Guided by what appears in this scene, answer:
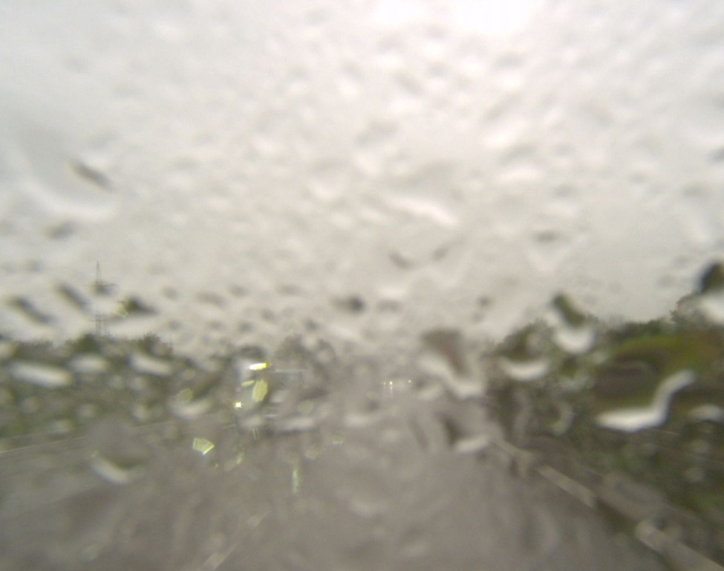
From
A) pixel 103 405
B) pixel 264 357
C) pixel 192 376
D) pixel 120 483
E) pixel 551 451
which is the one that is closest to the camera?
pixel 120 483

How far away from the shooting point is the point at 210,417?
1057 inches

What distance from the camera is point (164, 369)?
48347 mm

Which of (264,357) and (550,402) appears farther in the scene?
(264,357)

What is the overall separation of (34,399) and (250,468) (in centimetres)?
2299

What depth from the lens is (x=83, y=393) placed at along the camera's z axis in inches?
1285

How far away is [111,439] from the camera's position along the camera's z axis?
17.3 metres

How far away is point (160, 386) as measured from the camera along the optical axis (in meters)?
44.2

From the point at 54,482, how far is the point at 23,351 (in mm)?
80603

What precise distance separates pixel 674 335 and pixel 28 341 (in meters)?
81.5

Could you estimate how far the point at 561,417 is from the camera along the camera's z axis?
10.3 meters

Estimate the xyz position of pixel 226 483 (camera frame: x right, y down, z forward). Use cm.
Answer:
(-221, 327, 867)

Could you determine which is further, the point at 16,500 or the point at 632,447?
the point at 16,500

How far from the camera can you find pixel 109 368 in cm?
3894

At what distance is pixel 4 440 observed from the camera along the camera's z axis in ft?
63.1

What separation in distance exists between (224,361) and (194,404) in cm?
2473

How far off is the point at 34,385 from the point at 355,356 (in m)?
24.8

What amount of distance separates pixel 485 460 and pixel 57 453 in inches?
433

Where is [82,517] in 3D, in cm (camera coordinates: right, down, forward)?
(-355, 297, 675)

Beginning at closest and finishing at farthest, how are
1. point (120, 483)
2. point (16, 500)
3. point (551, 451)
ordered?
point (16, 500) < point (120, 483) < point (551, 451)

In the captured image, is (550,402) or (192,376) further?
(192,376)

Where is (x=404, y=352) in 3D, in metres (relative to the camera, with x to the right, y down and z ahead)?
(0.97, 1.59, 12.28)

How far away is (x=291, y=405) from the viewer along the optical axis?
1536 cm
